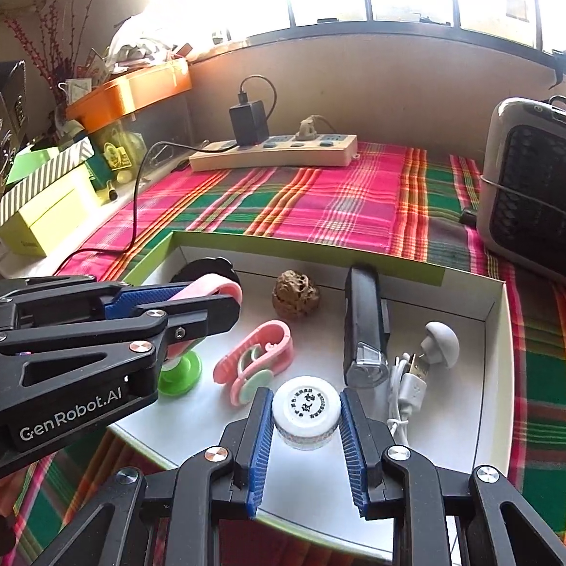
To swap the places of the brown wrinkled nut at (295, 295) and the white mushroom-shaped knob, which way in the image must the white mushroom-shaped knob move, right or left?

Left.

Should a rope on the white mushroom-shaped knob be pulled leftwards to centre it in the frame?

Yes.

